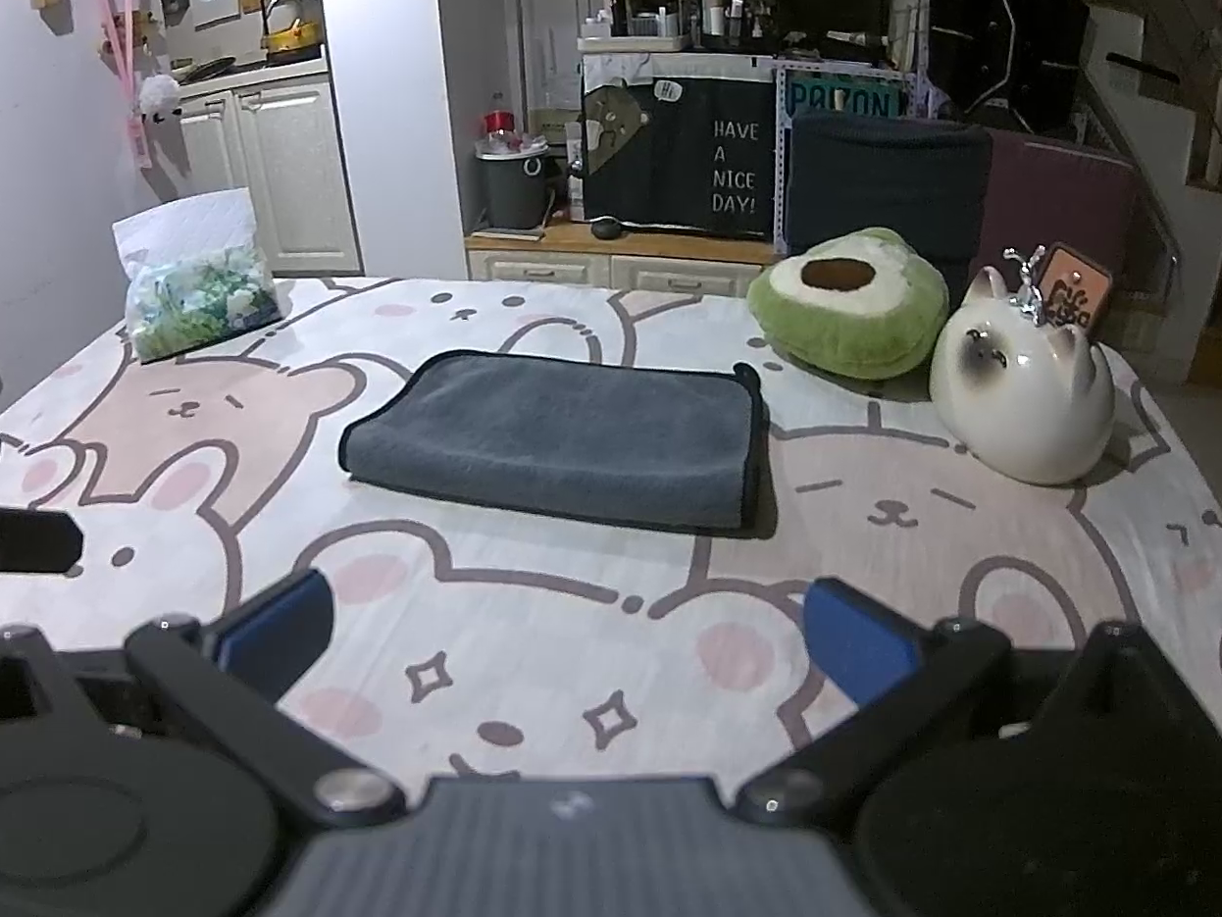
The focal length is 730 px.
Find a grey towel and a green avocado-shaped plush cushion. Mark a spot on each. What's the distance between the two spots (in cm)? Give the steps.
Grey towel: at (530, 433), depth ≈ 55.0 cm
Green avocado-shaped plush cushion: at (856, 306), depth ≈ 55.8 cm
Difference across the image ≈ 28.2 cm
Depth difference = 55.8 - 55.0 = 0.8 cm
Straight-line distance = √(difference across the image² + depth difference²) = √(28.2² + 0.8²) = 28.2 cm
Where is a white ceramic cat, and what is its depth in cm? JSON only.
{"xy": [1025, 394], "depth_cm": 45.2}
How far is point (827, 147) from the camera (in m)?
1.173
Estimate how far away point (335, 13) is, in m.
2.085
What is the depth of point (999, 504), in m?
0.461
